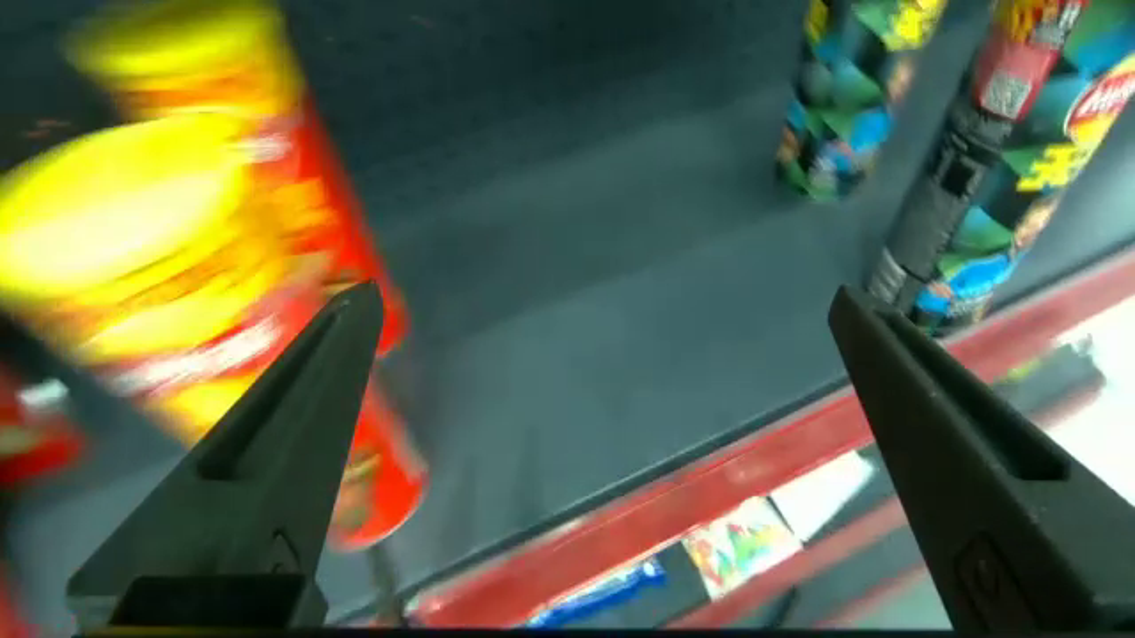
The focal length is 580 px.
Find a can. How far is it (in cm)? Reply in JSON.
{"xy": [864, 34], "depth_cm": 35.4}
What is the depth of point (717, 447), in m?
0.322
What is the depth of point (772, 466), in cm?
33.4
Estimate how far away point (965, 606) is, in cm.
8.4
